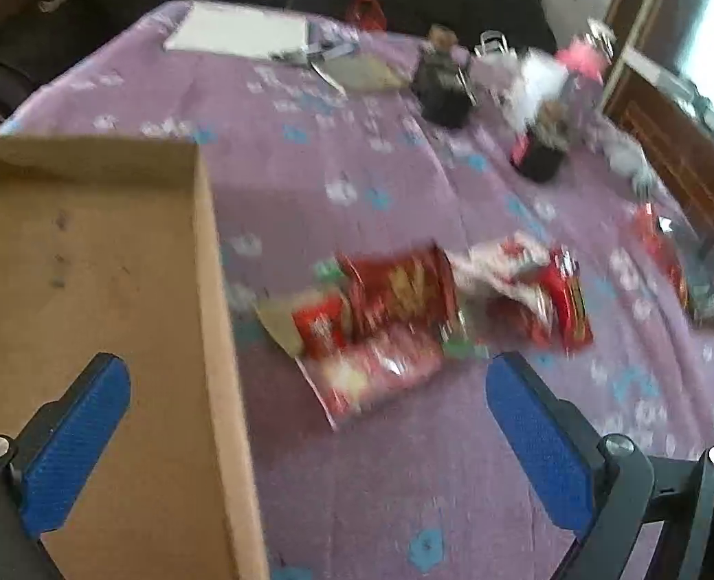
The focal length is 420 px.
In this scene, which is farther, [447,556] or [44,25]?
[44,25]

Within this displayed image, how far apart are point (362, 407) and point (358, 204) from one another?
6.66 inches

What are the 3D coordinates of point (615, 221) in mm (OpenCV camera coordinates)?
(317, -71, 442)

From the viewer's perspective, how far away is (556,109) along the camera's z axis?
1.322 feet

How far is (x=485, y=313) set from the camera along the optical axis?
304 millimetres

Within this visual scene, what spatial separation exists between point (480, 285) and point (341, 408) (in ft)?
0.441

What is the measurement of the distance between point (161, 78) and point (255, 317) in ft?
1.028

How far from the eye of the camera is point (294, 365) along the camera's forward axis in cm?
23.5

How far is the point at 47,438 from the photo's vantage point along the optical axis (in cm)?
6.5

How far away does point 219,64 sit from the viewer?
0.433m

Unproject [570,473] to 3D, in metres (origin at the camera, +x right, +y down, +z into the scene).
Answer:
(0.043, 0.038, 0.072)

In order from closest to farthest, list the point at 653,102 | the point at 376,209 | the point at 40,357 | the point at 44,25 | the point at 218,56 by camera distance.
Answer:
the point at 40,357 → the point at 376,209 → the point at 218,56 → the point at 44,25 → the point at 653,102

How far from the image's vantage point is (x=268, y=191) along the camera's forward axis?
317 mm

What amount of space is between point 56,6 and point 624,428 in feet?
5.742

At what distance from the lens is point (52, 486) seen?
0.203ft

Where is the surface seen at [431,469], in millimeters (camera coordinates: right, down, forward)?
(43, 100, 219)

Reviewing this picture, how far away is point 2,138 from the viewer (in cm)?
20.7

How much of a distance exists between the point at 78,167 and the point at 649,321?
51.7cm

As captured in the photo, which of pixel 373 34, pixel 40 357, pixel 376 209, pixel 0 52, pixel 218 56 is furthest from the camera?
pixel 0 52

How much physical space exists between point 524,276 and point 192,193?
0.265 meters

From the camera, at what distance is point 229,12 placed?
0.537 meters

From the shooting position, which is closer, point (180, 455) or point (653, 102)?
point (180, 455)

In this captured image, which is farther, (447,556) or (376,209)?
(376,209)
